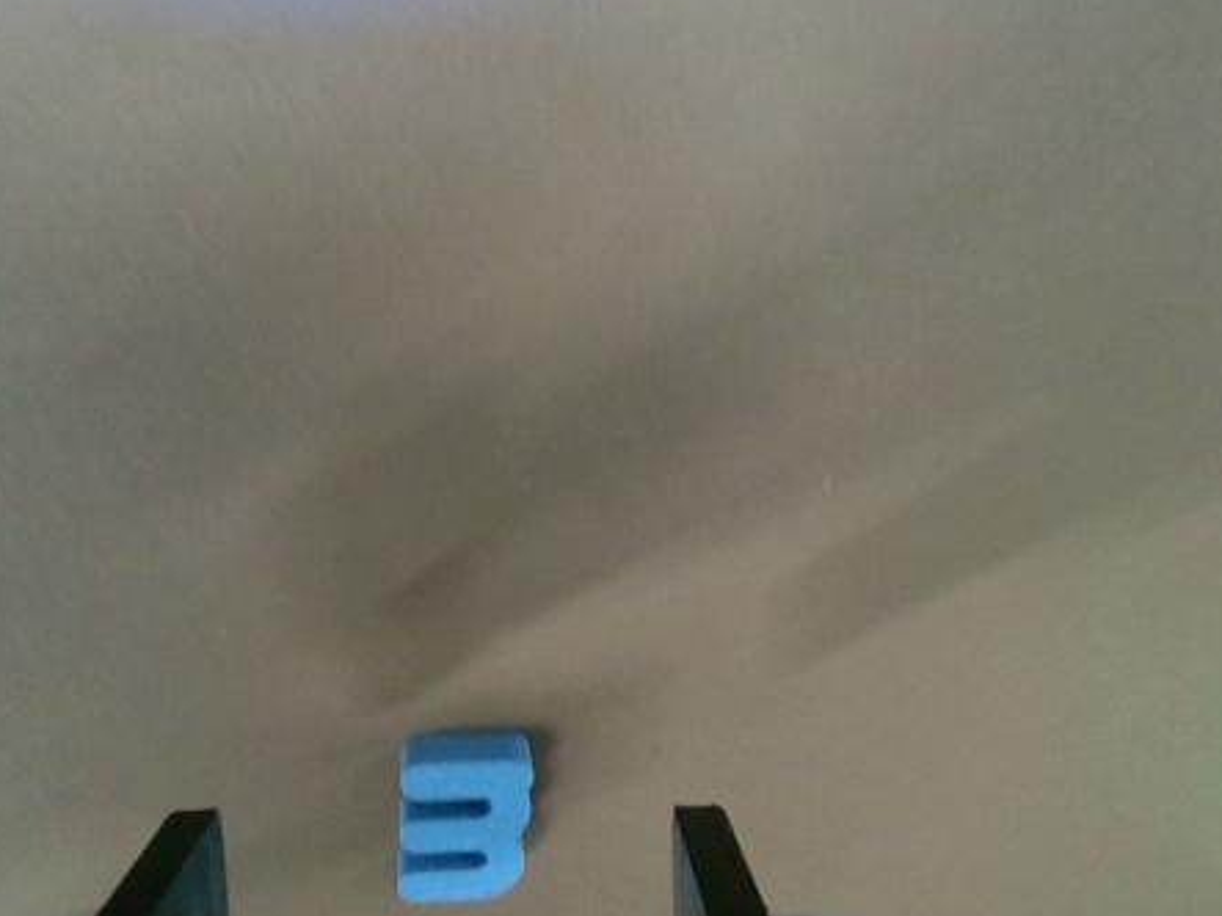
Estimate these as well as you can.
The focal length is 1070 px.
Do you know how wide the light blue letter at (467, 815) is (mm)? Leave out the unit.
25
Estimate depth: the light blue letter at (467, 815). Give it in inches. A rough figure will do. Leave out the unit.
8
